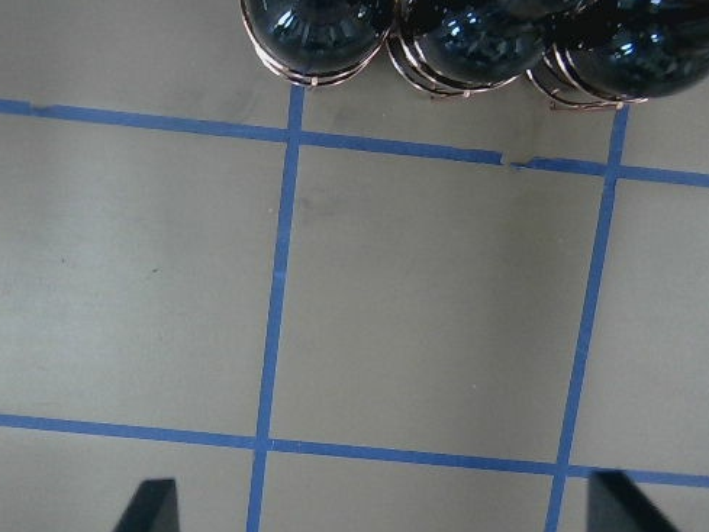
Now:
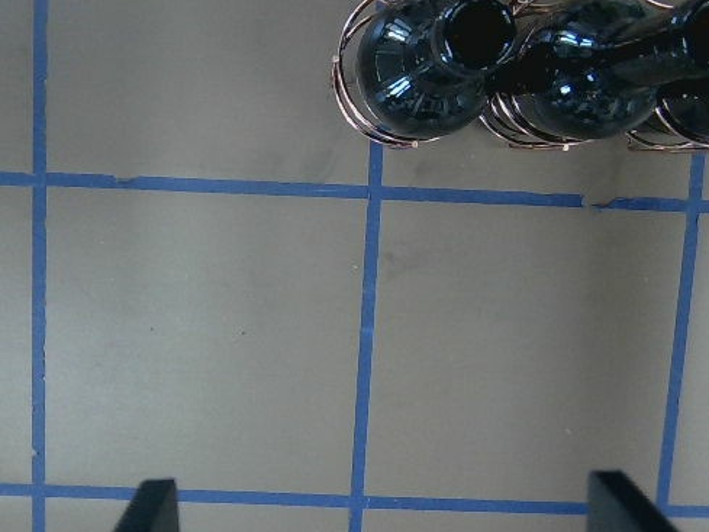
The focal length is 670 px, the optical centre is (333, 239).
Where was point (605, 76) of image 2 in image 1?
[488, 14]
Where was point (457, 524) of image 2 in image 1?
[359, 471]
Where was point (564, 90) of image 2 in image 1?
[454, 31]
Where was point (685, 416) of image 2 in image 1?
[589, 379]
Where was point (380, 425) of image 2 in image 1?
[288, 370]
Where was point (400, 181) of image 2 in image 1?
[320, 127]
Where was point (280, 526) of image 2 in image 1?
[184, 464]
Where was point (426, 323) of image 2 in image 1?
[339, 272]
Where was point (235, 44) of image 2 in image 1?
out of view
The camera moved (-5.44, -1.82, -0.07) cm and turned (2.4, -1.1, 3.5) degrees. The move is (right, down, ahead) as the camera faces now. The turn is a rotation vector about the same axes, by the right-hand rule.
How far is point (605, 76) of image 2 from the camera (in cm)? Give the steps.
In image 1: (488, 14)
Lens distortion: small
With the camera's turn undone = (488, 14) rotated by (-2.4, 1.1, -3.5) degrees = (486, 35)
Parallax in x = 486 - 605 = -119 px
Pixels from centre = 486 - 333 = 153 px
Depth = (focal length * move right - pixels from centre * move ahead) / parallax = (670 * (-5.44) - 153 * (-0.07)) / (-119) = (-3644.8 - (-10.71)) / (-119) = -3634.09 / (-119) = 30.5 cm
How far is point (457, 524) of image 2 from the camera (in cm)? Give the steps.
In image 1: (359, 471)
Lens distortion: small
With the camera's turn undone = (359, 471) rotated by (-2.4, 1.1, -3.5) degrees = (388, 501)
Parallax in x = 388 - 457 = -69 px
Pixels from centre = 388 - 333 = 55 px
Depth = (focal length * move right - pixels from centre * move ahead) / parallax = (670 * (-5.44) - 55 * (-0.07)) / (-69) = (-3644.8 - (-3.85)) / (-69) = -3640.95 / (-69) = 52.8 cm
